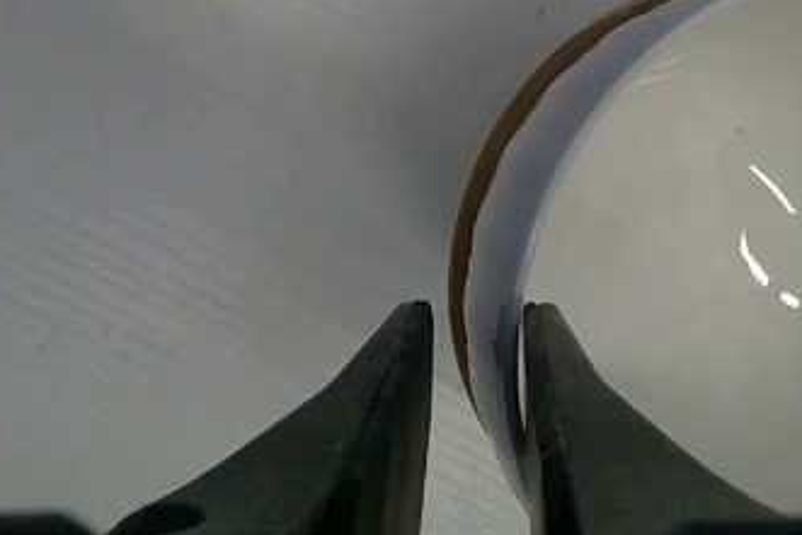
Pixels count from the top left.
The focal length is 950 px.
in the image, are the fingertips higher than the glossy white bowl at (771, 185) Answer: No.
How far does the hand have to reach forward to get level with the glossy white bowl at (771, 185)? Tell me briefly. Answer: 0.050 metres.
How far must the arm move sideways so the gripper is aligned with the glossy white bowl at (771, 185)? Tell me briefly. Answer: 0.060 metres to the right.
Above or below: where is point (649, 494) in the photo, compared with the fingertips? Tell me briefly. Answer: Point (649, 494) appears below the fingertips in the photo.
